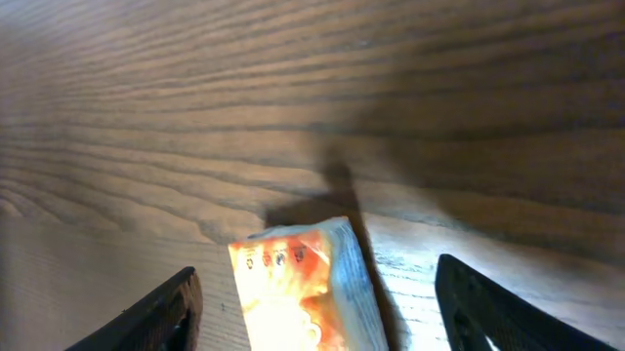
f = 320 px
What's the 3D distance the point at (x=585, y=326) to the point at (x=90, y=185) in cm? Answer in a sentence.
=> A straight line from the point at (x=585, y=326) to the point at (x=90, y=185) would be 29.0cm long.
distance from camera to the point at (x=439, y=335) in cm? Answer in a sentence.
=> The camera sees the point at (x=439, y=335) at a depth of 12.1cm.
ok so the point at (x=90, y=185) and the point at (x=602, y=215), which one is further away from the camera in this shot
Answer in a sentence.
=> Of the point at (x=90, y=185) and the point at (x=602, y=215), the one sitting further away is the point at (x=90, y=185).
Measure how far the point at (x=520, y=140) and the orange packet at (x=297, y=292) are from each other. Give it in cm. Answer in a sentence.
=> The Euclidean distance from the point at (x=520, y=140) to the orange packet at (x=297, y=292) measures 9.1cm.
